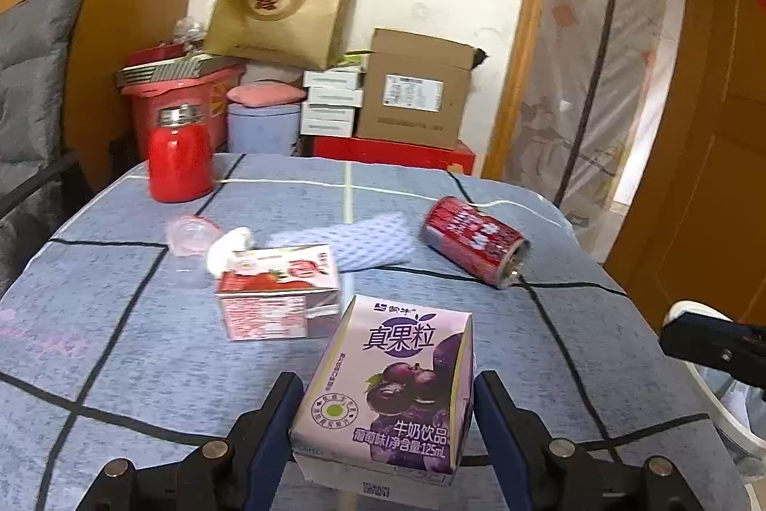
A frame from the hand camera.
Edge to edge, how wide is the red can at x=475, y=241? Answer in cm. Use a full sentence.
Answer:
In reality, the red can at x=475, y=241 is 4.9 centimetres wide.
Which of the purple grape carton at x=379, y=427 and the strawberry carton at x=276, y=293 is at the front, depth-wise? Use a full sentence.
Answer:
When the purple grape carton at x=379, y=427 and the strawberry carton at x=276, y=293 are compared by distance to the camera, the closer is the purple grape carton.
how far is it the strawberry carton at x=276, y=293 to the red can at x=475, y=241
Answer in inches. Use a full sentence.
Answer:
A string stretched from the strawberry carton at x=276, y=293 to the red can at x=475, y=241 would measure 6.5 inches.
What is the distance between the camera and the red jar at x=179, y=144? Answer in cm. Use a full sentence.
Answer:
In camera coordinates, the red jar at x=179, y=144 has a depth of 31.1 centimetres.
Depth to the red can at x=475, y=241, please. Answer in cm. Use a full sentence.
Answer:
The camera sees the red can at x=475, y=241 at a depth of 28.1 centimetres.
